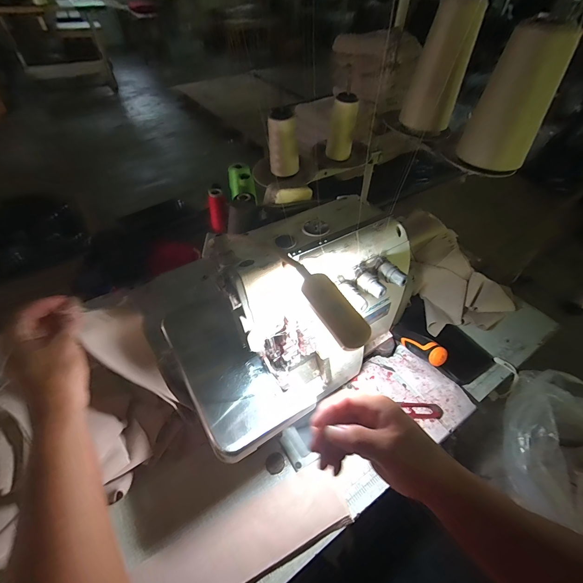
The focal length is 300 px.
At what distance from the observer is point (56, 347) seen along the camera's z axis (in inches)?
10.45

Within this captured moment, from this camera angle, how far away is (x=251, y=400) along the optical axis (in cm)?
33.7

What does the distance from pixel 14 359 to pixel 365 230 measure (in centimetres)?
35.2

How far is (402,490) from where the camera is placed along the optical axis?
0.26 m

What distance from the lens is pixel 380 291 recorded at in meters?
0.33

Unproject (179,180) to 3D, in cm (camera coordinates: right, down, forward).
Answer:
(-85.9, -85.9, 235.1)

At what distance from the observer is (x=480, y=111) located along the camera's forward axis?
17.94 inches

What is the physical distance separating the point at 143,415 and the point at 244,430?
15.7 centimetres

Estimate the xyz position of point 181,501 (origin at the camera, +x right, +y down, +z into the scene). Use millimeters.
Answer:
(-198, 380, 542)

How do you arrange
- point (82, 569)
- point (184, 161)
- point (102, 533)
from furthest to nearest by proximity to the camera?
1. point (184, 161)
2. point (102, 533)
3. point (82, 569)

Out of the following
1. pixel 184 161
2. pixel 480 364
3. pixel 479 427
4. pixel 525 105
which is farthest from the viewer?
pixel 184 161

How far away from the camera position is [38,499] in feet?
0.70

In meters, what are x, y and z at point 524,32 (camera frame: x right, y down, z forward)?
(0.283, -0.315, 0.364)

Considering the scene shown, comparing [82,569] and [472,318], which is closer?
[82,569]

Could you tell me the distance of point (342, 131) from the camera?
1.931 ft

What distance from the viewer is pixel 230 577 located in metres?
0.31

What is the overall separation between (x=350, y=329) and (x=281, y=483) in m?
0.24

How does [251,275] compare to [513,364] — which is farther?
[513,364]

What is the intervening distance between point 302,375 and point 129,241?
3.120ft

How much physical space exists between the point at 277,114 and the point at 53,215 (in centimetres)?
161.2

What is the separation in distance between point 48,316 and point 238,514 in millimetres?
297

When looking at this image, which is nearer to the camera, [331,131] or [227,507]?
[227,507]

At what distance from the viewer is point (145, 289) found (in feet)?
2.07
